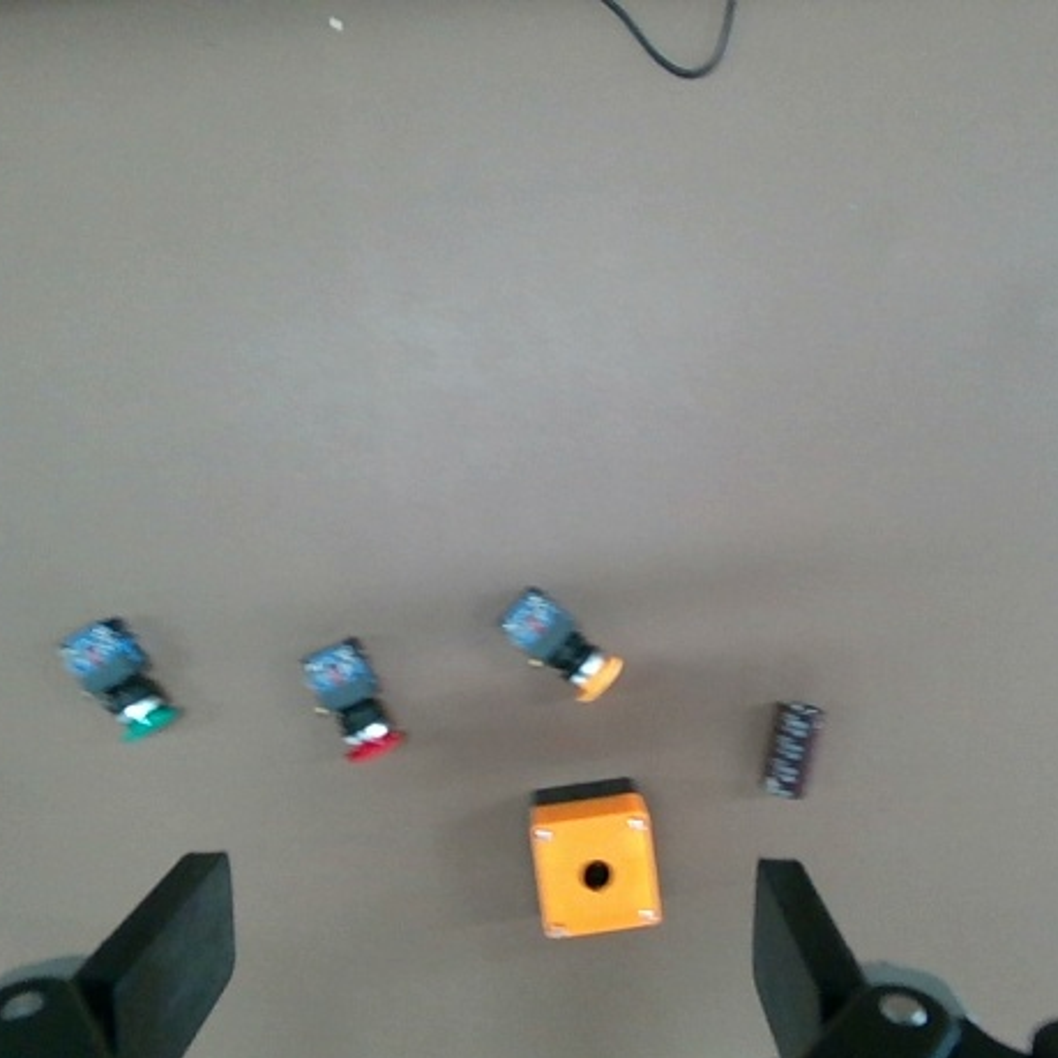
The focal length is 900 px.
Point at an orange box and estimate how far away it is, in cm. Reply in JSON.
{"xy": [588, 828], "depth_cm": 56.4}
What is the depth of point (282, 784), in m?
0.614
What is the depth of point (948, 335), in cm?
59.6
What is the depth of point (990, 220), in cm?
58.8
